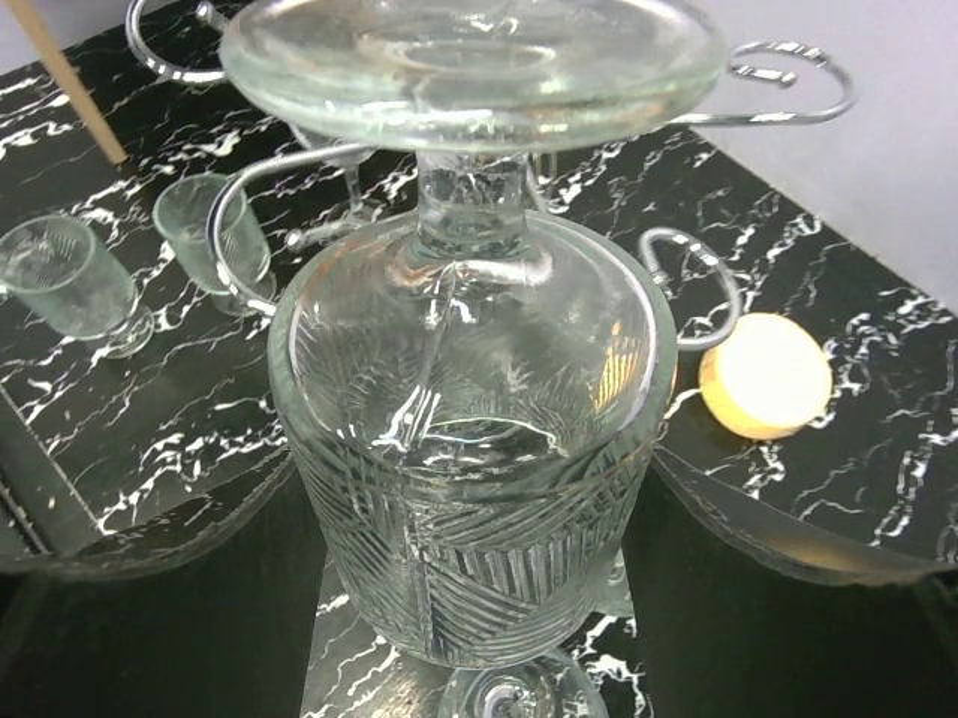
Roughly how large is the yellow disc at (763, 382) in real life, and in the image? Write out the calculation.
Physical span ≈ 11.1 cm
Endpoints: (722, 424), (810, 336)
Span in pixels = √((810 − 722)² + (424 − 336)²) = 124 px
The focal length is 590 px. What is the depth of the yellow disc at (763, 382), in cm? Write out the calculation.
Distance from the camera = focal length × physical span / span in pixels = 590 × 11.1 / 124 = 52.8 cm
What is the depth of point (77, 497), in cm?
45.1
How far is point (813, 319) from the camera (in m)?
0.572
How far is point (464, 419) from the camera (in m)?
0.083
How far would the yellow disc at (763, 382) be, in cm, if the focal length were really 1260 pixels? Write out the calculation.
Distance from the camera = focal length × physical span / span in pixels = 1260 × 11.1 / 124 = 112.8 cm
